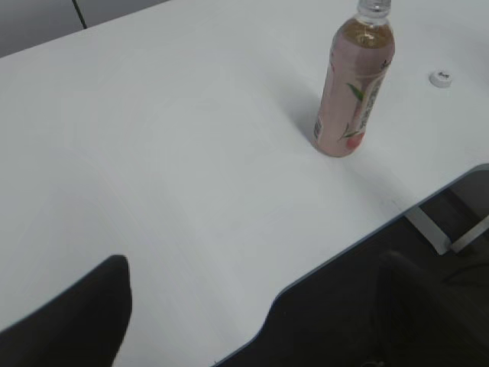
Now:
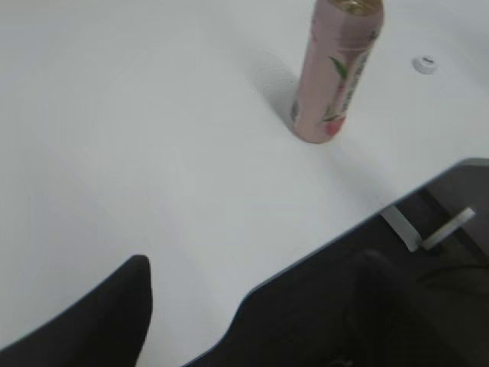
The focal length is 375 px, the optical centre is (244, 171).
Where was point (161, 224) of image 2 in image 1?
[203, 232]
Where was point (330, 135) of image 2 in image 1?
[351, 149]
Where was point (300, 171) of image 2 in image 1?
[324, 183]
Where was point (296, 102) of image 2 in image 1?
[318, 122]
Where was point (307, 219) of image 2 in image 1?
[332, 225]
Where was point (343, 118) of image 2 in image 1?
[362, 133]
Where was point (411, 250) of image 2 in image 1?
[440, 253]
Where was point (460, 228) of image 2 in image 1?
[488, 229]
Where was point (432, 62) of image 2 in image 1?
[448, 76]
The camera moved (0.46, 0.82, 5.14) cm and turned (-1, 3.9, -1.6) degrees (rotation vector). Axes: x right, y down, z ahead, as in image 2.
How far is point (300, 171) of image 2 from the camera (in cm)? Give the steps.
Same point in image 1: (324, 183)
Lens distortion: small
With the camera's turn undone = (324, 183) rotated by (1, -3.9, 1.6) degrees = (297, 178)
Shift in y = 178 - 171 = 7 px, too small to triangulate
Depth ≈ 40.7 cm
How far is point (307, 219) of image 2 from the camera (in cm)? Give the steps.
Same point in image 1: (332, 225)
Lens distortion: small
With the camera's turn undone = (332, 225) rotated by (1, -3.9, 1.6) degrees = (304, 220)
Shift in x = 304 - 307 = -3 px, too small to triangulate
Depth ≈ 37.7 cm
